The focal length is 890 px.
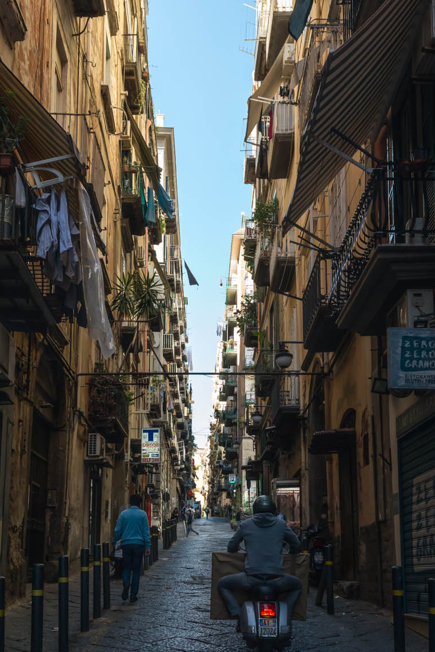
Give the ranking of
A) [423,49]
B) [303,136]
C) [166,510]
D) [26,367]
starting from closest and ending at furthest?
[423,49] → [303,136] → [26,367] → [166,510]

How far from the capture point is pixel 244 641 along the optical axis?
9.60 m

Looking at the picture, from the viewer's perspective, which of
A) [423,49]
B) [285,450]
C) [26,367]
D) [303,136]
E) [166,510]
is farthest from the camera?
[166,510]

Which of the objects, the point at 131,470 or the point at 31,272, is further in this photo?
the point at 131,470

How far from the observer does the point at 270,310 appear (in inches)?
1426

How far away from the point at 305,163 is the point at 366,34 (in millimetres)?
2325

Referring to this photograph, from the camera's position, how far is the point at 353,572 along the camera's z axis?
17.3 metres

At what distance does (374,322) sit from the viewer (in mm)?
11717

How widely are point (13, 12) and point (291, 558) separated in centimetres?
764

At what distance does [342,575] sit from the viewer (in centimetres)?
1747

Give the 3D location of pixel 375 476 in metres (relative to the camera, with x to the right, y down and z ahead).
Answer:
(2.48, 2.36, 13.95)

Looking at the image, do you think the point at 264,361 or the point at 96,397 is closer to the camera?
the point at 96,397

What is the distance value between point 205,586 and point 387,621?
5.87 metres

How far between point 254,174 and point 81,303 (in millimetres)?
34257

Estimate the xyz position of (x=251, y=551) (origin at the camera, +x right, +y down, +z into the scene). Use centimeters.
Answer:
(33, 217, 858)

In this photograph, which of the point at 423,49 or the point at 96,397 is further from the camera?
the point at 96,397

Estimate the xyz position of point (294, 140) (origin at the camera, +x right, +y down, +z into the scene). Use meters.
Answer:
(2.28, -5.47, 26.22)

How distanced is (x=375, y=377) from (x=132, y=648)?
19.7 feet

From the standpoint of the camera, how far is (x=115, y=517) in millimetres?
29565

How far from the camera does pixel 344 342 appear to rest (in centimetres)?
1711

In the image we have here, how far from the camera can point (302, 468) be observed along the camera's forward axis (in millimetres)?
24527

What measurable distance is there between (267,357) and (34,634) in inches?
1066

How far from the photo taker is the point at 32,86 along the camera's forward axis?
44.9 ft
